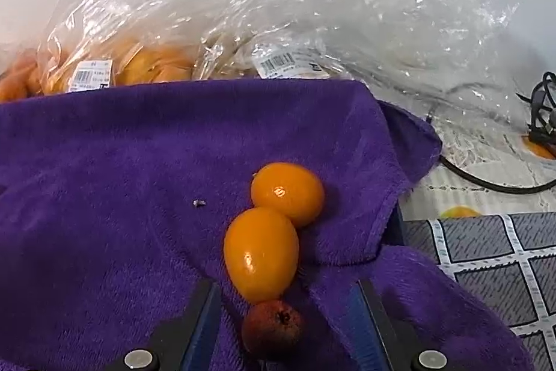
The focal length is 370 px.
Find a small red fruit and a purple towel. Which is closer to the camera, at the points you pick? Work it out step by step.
Small red fruit: pixel (273, 329), depth ≈ 12.6 cm
Purple towel: pixel (109, 157), depth ≈ 23.3 cm
Comparison: 12.6 < 23.3
Closer to the camera: small red fruit
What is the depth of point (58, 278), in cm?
16.1
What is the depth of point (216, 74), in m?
0.260
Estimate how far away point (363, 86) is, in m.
0.224
